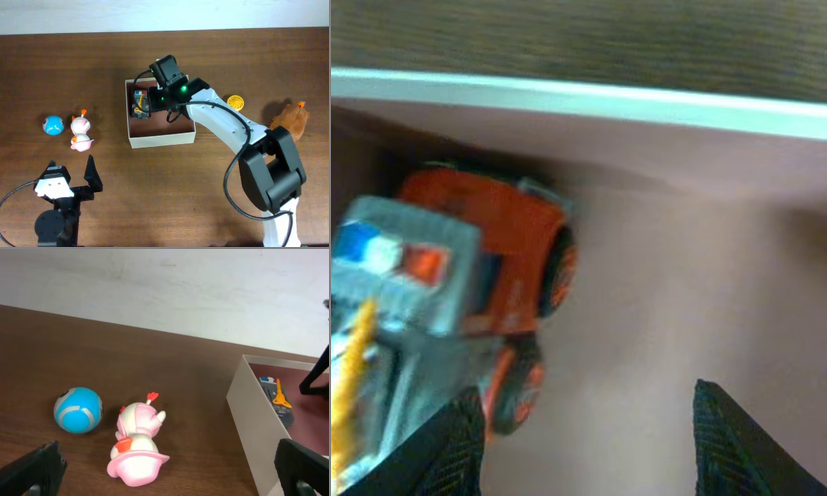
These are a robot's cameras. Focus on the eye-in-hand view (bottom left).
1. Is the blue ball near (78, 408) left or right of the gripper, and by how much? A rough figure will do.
Left by 111 mm
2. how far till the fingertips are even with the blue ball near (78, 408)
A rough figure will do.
Approx. 147 mm
